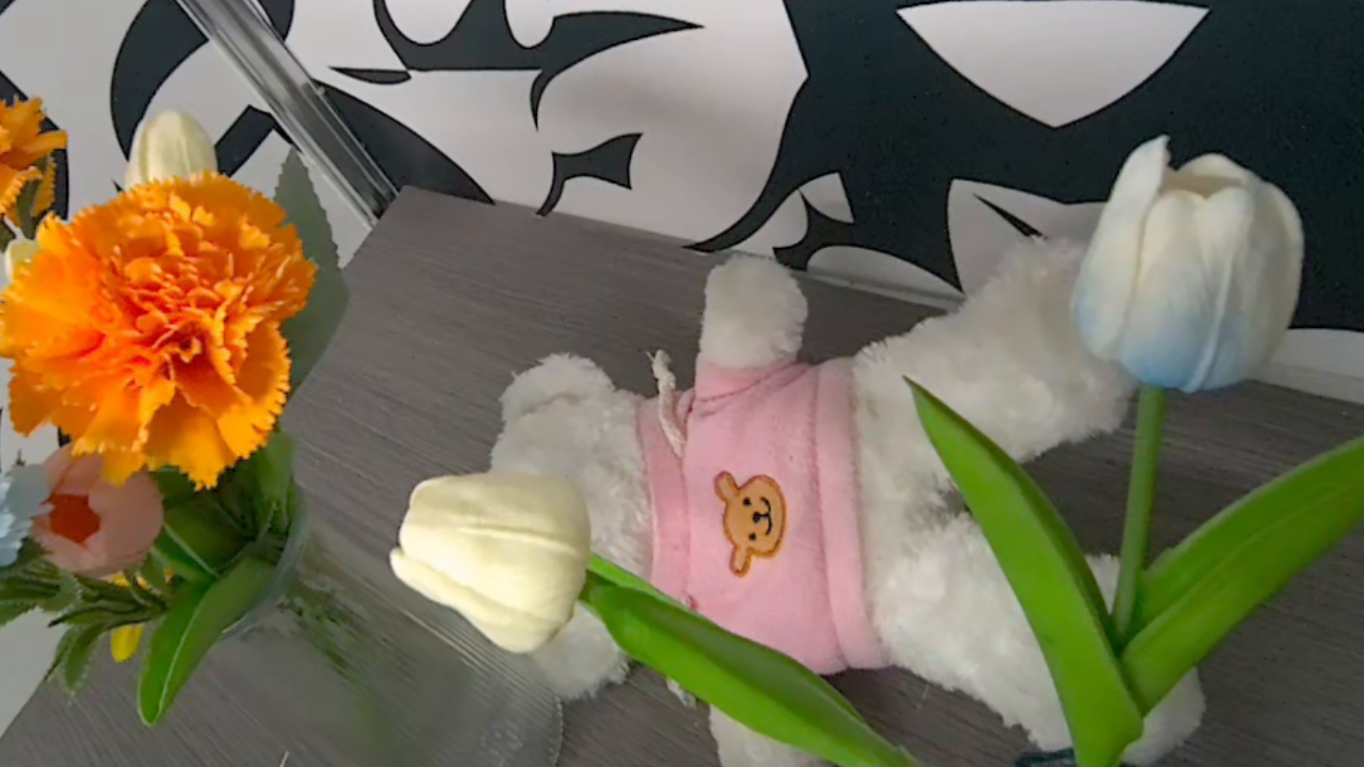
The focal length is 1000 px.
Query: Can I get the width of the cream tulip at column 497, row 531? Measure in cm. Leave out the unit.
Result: 4.1
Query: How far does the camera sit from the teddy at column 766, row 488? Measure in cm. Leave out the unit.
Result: 41.6
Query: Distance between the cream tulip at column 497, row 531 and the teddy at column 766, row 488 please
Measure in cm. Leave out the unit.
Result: 22.4
